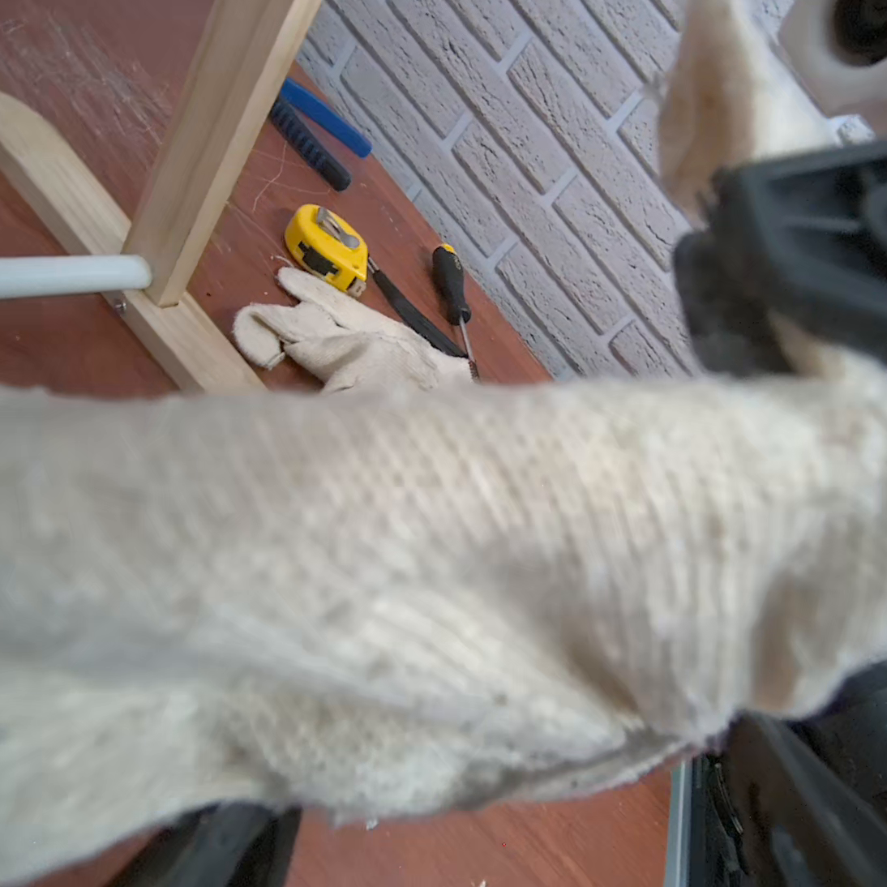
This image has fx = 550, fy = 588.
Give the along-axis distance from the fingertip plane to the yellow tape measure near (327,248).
0.310 m
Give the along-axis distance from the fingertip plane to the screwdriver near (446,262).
0.442 m
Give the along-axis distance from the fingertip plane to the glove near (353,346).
0.234 m
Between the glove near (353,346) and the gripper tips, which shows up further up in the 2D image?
the glove near (353,346)
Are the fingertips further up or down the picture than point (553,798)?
up
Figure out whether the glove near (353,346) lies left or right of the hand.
left
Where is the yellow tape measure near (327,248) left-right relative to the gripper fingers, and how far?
0.130 m to the left
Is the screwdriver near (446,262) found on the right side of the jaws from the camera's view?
no
